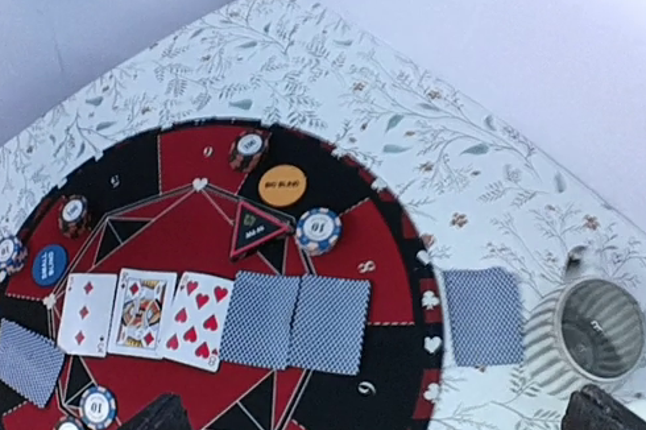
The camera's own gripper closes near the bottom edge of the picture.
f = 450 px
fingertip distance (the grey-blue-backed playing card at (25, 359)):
43.4 cm
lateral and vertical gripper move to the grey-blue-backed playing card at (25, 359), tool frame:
34.4 cm to the left, then 20.4 cm down
